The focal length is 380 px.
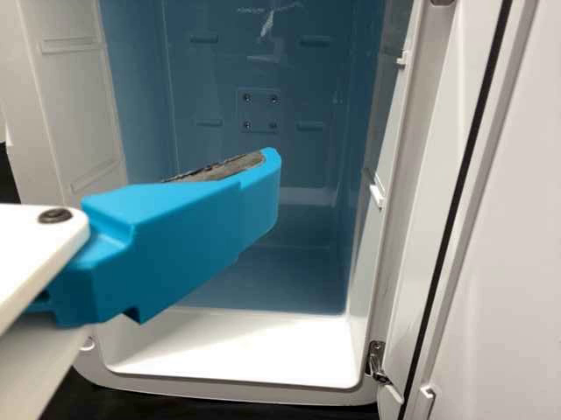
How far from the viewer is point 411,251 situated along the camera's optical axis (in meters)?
0.233

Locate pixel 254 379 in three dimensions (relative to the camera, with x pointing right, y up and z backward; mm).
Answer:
(-18, -136, -310)

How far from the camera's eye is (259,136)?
1.195ft

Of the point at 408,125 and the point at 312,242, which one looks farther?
the point at 312,242

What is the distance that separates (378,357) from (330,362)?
43 millimetres

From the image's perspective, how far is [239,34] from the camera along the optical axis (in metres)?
0.325

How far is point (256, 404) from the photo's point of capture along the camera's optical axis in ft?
1.035

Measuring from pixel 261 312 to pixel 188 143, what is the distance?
18.0 cm

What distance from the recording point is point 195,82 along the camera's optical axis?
34.5 centimetres

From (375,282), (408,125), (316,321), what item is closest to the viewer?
(408,125)

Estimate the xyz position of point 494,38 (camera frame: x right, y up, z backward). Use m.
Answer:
(0.087, 0.069, -0.154)

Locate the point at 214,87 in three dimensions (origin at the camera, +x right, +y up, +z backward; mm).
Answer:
(-56, 112, -345)

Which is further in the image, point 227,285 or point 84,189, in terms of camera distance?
point 227,285

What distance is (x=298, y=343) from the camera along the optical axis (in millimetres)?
339

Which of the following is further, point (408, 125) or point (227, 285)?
point (227, 285)

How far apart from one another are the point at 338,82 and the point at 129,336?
29.2 cm

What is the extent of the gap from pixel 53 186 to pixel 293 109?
0.204 meters

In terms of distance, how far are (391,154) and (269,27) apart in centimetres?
17.0

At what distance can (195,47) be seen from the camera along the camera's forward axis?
33.3 centimetres

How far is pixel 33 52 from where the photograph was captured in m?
0.226

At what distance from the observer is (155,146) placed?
1.146 feet

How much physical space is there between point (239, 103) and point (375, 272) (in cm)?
19.4

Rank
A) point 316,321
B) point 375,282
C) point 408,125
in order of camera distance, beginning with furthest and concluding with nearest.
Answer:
point 316,321
point 375,282
point 408,125
